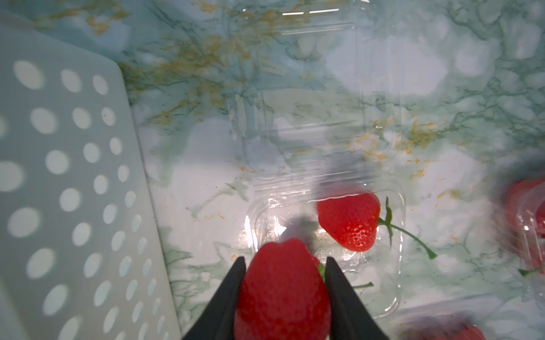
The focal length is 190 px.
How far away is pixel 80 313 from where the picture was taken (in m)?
0.08

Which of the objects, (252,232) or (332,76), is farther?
(252,232)

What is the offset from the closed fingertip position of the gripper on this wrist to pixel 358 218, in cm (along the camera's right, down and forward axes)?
(4.9, -1.5, 2.7)

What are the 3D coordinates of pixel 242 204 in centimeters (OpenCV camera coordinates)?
(-3.0, 3.3, 14.9)

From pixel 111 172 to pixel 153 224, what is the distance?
1.99 inches

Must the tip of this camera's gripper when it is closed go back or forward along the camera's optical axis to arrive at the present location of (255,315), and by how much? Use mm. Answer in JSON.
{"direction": "back", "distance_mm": 26}

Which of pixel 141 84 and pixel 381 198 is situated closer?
pixel 141 84

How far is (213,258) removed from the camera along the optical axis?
157mm

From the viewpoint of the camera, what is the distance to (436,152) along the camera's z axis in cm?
14.8

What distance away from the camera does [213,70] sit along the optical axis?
12.4 centimetres

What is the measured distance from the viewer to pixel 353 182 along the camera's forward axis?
0.492 ft

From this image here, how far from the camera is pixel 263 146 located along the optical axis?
0.14 metres

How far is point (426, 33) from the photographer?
12.7cm

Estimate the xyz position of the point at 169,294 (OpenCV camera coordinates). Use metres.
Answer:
(-0.088, 0.100, 0.150)

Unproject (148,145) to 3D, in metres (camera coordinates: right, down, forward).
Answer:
(-0.092, -0.009, 0.132)

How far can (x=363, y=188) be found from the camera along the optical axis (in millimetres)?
152

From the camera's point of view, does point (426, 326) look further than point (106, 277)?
Yes

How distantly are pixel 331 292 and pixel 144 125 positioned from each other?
143 mm

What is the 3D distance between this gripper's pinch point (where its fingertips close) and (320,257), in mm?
84

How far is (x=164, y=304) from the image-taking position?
5.59 inches

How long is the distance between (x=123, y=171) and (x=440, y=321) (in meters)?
0.31

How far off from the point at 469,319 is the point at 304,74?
0.928ft

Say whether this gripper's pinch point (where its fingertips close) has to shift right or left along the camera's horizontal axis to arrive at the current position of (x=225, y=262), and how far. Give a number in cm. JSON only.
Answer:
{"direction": "left", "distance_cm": 4.7}

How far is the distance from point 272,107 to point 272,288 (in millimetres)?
100

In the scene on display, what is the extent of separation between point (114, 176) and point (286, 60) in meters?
0.12

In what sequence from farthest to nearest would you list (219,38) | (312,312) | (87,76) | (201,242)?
(201,242), (219,38), (87,76), (312,312)

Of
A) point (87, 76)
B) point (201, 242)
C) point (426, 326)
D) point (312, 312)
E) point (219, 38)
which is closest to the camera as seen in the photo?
point (312, 312)
